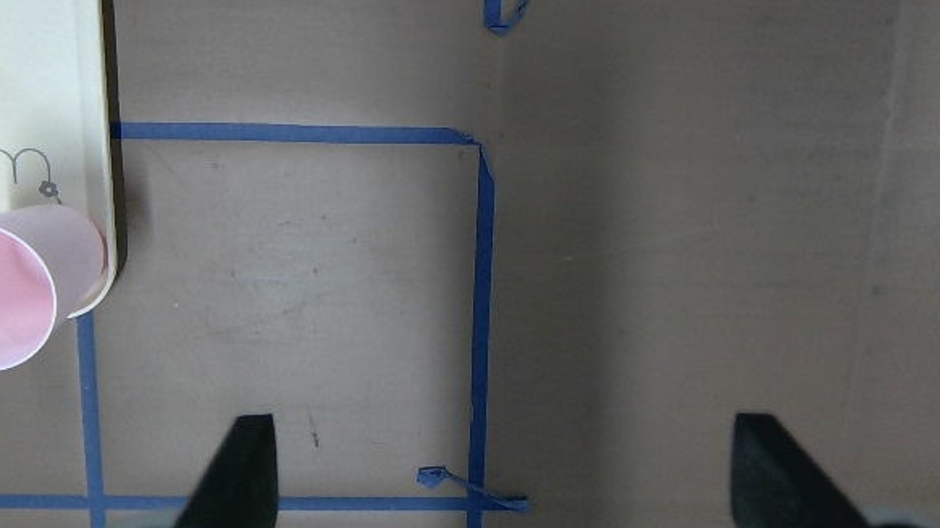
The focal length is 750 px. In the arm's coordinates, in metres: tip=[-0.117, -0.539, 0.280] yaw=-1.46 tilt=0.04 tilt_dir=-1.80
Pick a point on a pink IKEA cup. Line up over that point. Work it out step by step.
Pink IKEA cup: at (13, 270)
Spot straight below the gripper: (459, 195)
Error right in the picture ≈ -0.262 m
Error up in the picture ≈ -0.038 m
Picture right, in the arm's axes = (cos(yaw), sin(yaw)) = (cos(-1.46), sin(-1.46)) = (0.111, -0.994)
Picture up, in the arm's axes = (-sin(yaw), cos(yaw)) = (0.994, 0.111)
Move = error right · picture right + error up · picture up = -0.262 · (0.111, -0.994) + (-0.038) · (0.994, 0.111) = (-0.067, 0.256) m
Goal = tip + move = (-0.117, -0.539) + (-0.067, 0.256) = (-0.184, -0.283) m
Length of the move = √((-0.067)² + 0.256²) = 0.265 m
Lined up before moving (within 0.02 m)? 0.265 ≥ 0.02, so no
